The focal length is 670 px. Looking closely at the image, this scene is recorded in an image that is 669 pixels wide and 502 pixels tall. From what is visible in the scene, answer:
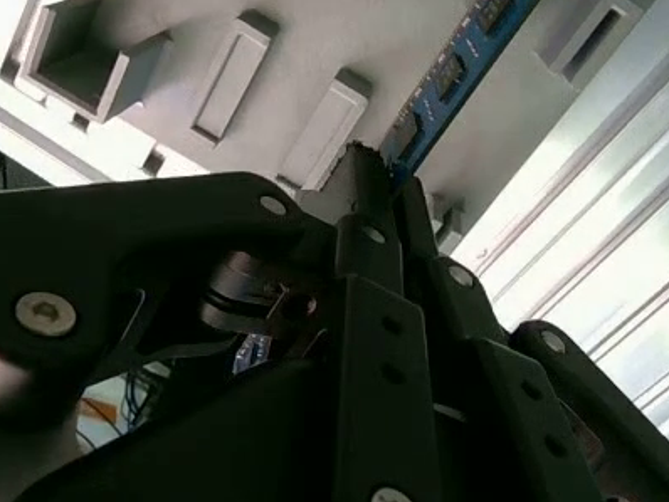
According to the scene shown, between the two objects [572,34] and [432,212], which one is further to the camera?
[432,212]

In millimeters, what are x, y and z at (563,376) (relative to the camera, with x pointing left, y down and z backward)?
(-41, 22, -118)

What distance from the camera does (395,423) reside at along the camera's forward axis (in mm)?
80

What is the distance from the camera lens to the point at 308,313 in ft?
0.367

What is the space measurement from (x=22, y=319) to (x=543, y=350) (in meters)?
0.089

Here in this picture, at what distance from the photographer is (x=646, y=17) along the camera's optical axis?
262 mm

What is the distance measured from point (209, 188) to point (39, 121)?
0.814 ft

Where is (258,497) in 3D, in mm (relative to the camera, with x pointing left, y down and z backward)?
(8, 26, -70)

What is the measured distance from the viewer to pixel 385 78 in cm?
28.1

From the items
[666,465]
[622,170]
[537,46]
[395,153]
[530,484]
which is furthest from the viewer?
[622,170]

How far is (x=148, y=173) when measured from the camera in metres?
0.329

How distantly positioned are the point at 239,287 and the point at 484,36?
0.078m

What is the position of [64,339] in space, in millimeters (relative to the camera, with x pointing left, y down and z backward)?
(30, 10, -73)

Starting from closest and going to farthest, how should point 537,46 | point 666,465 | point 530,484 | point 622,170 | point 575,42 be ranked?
point 530,484, point 666,465, point 575,42, point 537,46, point 622,170

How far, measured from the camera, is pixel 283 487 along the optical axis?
0.073 metres

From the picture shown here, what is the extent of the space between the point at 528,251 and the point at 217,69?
16.5 cm

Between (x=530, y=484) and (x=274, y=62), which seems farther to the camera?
(x=274, y=62)

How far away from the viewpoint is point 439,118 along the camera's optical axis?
151 mm

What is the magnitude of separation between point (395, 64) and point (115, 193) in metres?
0.200

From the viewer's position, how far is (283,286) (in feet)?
0.372

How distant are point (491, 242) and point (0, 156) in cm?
105.2

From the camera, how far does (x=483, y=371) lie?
10.0cm

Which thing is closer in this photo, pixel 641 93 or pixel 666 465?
pixel 666 465
